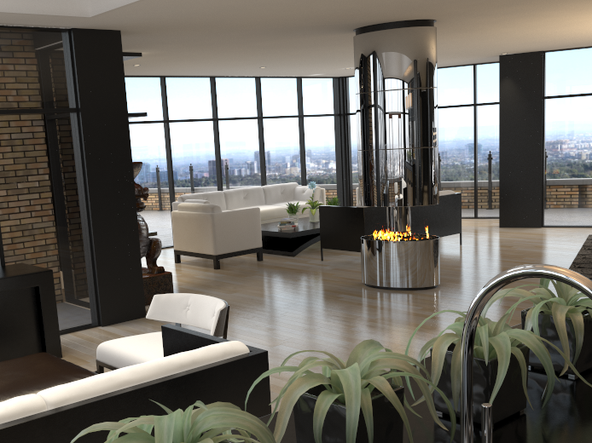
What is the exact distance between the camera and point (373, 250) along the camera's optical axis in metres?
8.14

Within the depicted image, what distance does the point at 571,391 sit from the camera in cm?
174

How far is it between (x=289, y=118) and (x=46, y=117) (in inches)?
301

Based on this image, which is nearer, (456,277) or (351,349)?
(351,349)

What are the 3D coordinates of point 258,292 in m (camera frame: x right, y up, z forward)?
(-0.42, -0.79, 8.29)

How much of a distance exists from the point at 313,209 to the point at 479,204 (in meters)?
3.78

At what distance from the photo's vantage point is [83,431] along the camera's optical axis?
115cm

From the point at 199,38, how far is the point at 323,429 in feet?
23.4

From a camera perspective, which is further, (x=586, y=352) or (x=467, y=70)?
(x=467, y=70)

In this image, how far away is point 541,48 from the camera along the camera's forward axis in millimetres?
11670

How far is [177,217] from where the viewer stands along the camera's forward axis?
10447 millimetres

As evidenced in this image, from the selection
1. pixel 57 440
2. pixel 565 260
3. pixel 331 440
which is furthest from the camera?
pixel 565 260

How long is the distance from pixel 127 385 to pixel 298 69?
33.2ft

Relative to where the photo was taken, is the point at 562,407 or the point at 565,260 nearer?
the point at 562,407

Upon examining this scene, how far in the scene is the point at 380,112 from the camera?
7884 millimetres

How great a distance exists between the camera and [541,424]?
155 cm

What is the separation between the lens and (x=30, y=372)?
4.04m

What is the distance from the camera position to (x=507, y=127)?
12.3 meters

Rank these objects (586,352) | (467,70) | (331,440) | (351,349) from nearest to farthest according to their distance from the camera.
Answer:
(331,440) → (586,352) → (351,349) → (467,70)

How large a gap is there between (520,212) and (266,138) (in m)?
4.53

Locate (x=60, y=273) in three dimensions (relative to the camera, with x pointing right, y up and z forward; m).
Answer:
(-2.17, -0.47, 6.84)

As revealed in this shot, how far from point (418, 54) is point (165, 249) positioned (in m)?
5.91

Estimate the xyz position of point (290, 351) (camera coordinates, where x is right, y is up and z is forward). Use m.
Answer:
(-0.04, -1.03, 5.93)
